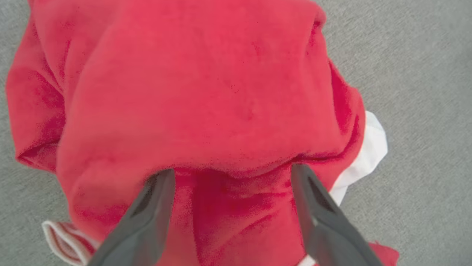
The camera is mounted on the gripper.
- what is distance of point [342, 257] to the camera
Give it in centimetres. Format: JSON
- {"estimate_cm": 7.0}
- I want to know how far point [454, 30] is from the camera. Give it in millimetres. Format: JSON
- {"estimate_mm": 256}
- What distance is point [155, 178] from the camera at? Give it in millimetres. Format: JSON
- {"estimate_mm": 97}
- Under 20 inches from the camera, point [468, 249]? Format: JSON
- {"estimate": true}
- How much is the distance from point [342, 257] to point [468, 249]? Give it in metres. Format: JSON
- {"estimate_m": 0.256}
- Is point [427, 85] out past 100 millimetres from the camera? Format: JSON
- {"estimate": true}
